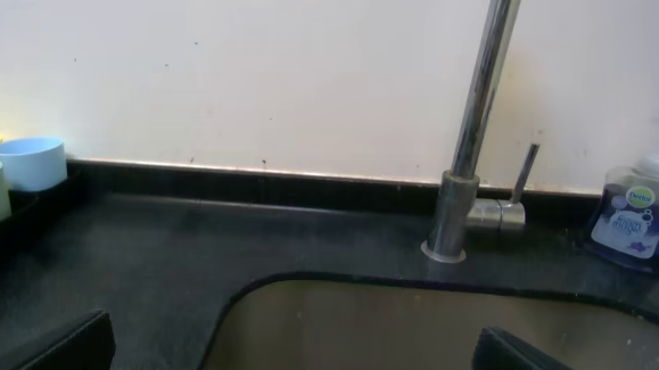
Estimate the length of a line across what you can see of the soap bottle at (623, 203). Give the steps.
True span ~ 11.0 cm
Opposite edges: (623, 166), (623, 264)
Span in pixels = 264 - 166 = 98 px
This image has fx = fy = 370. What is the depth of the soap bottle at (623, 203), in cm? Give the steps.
Depth = focal length * true span / span in pixels = 370 * 11.0 / 98 = 41.5 cm
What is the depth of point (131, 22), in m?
0.441
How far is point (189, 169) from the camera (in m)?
0.503
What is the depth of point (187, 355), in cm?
28.6
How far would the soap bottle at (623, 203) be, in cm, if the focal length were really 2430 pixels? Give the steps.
Depth = focal length * true span / span in pixels = 2430 * 11.0 / 98 = 272.8 cm
